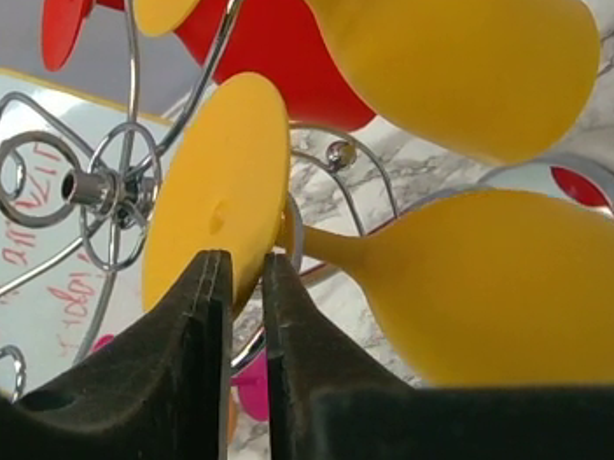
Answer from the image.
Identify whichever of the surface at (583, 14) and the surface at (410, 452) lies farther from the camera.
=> I think the surface at (583, 14).
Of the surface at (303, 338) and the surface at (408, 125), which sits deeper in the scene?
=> The surface at (408, 125).
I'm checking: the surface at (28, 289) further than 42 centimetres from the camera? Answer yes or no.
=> yes
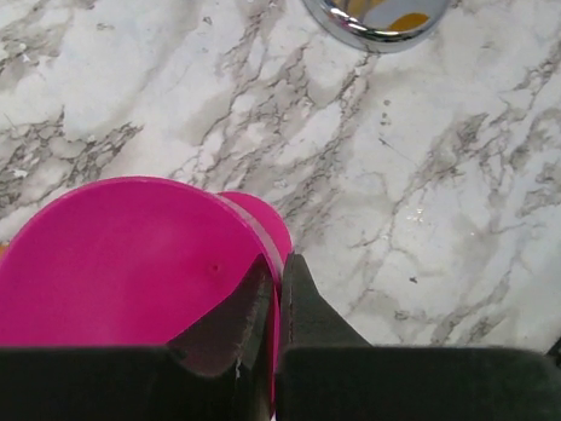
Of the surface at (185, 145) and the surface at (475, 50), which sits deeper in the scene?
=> The surface at (475, 50).
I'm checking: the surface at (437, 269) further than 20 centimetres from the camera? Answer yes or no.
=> yes
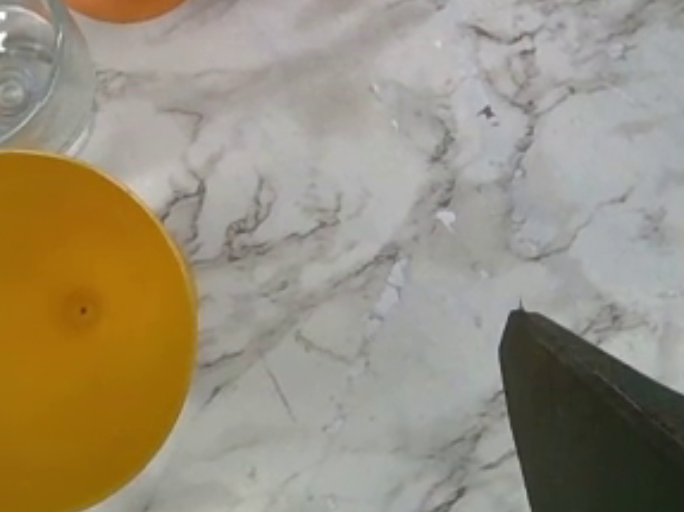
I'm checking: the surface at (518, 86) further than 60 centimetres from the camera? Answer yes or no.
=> no
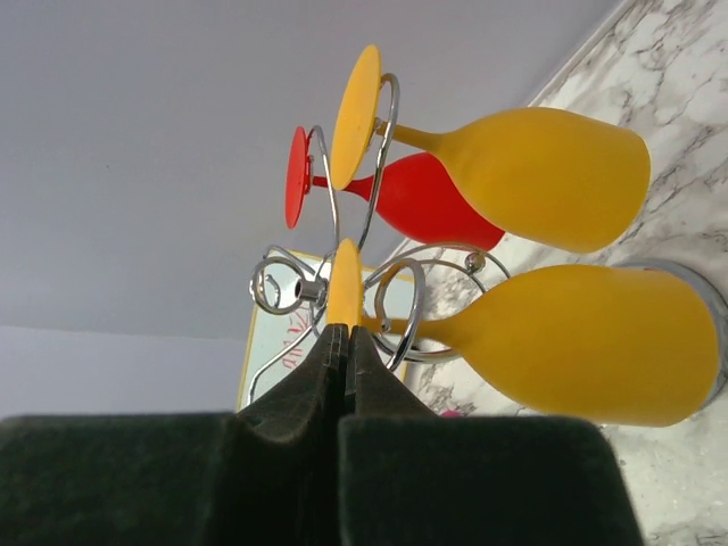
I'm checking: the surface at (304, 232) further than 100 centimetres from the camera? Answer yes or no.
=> no
